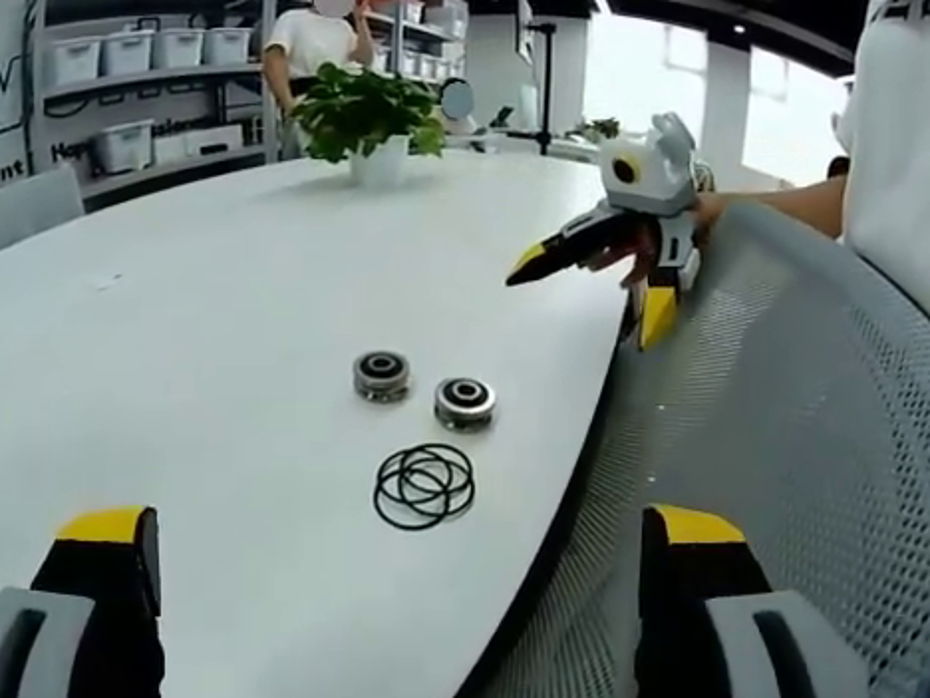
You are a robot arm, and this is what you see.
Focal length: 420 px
Operator: Planning a pinch grasp: is one of the wheels narrower than the 2 centimeters finger gap?
A: Yes
B: No
Robot: B
Operator: Which of the person or the wheels is the shorter distance from the camera?
A: the wheels
B: the person
Robot: A
